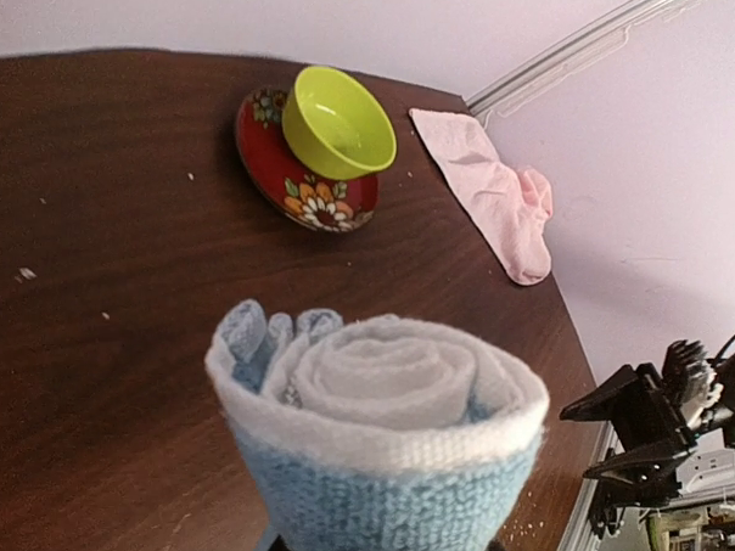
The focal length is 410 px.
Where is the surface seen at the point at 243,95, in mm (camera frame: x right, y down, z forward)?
(-115, -167, 344)

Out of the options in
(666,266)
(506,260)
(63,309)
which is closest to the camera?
(63,309)

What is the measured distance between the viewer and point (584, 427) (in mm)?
614

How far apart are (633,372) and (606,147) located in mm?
522

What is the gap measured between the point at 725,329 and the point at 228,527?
0.844m

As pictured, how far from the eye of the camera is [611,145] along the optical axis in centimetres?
64.4

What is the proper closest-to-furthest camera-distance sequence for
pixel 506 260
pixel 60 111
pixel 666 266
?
pixel 60 111
pixel 506 260
pixel 666 266

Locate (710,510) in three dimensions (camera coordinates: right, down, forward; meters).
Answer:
(0.855, 0.584, 0.655)

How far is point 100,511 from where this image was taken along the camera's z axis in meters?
0.162

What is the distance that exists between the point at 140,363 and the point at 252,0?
310 millimetres

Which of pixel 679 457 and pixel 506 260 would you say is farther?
pixel 506 260

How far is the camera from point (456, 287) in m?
0.469

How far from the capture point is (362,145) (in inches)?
14.84

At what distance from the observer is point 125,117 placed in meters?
0.254

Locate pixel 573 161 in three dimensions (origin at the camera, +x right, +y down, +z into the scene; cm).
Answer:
(39.5, -22.3, 70.1)

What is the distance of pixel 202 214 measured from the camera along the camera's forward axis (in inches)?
10.91

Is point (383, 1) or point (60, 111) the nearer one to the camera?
point (60, 111)

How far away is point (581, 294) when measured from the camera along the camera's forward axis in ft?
2.470

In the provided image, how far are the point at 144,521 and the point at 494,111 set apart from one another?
850 millimetres

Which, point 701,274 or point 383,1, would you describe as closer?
point 383,1

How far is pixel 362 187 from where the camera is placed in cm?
39.1

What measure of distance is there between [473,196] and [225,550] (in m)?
0.524

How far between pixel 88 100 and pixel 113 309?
0.159 meters
